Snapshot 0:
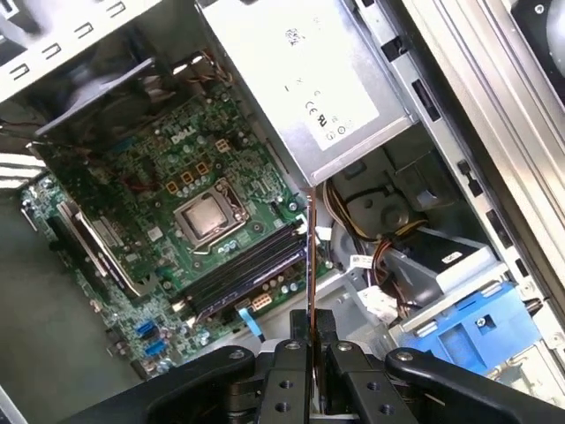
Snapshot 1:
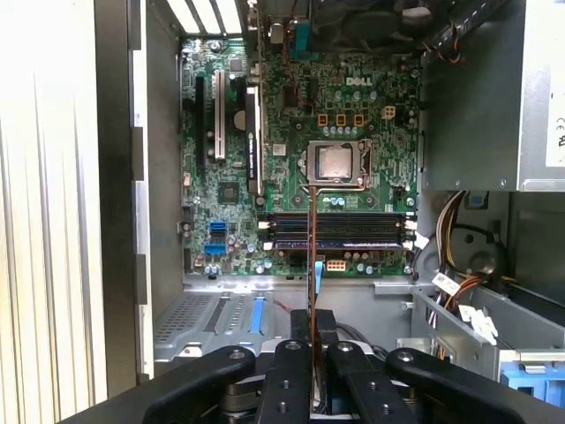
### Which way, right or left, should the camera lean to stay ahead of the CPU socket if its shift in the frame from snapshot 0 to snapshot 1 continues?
Right

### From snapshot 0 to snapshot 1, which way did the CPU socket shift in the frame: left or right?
Right

